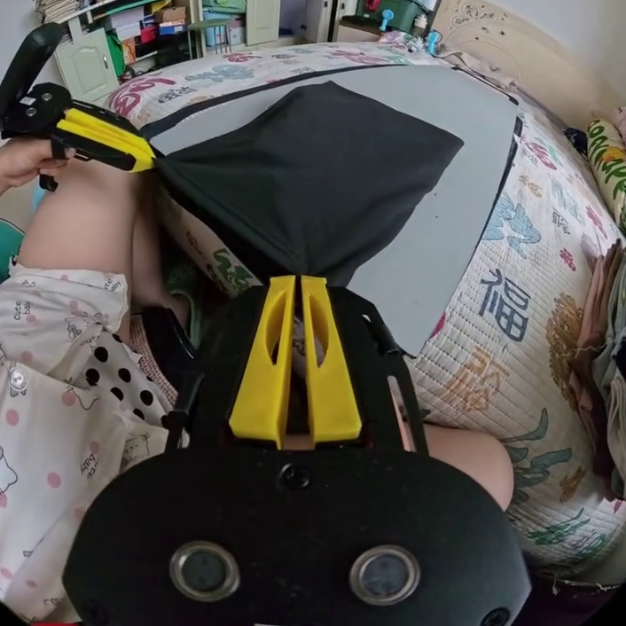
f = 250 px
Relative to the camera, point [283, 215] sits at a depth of 23.8 cm.
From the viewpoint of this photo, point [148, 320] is 43.6 cm away.
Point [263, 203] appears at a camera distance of 24.2 cm.
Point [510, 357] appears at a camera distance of 25.7 cm.
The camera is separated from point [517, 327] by 27.1 cm.
